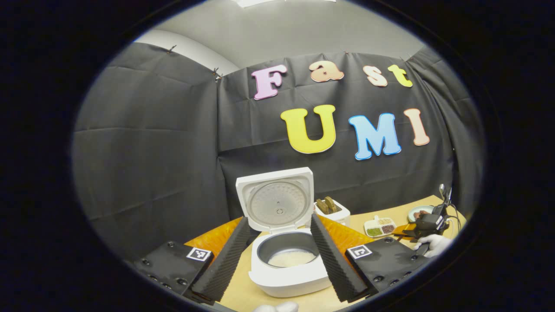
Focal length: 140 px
| camera depth of the open rice cooker at 288,260 (cm) | 39.8 |
| lens-to-surface at 274,219 distance (cm) | 48.1 |
| the surface at 230,85 observed depth (cm) | 103.1 |
| the surface at 315,165 camera distance (cm) | 86.7 |
